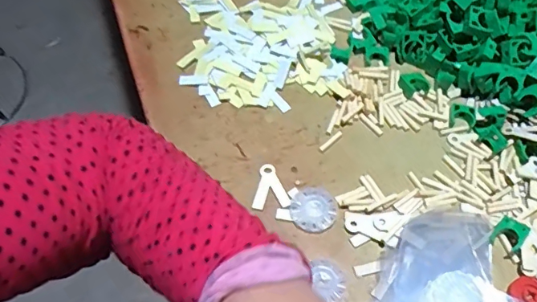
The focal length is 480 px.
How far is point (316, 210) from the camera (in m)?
0.403
